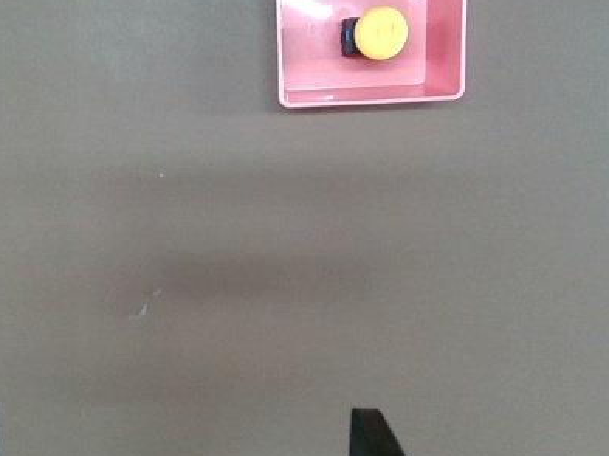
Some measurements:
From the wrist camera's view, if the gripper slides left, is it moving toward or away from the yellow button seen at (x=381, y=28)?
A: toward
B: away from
B: away from
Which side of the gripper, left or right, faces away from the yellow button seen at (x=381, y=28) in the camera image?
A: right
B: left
B: left
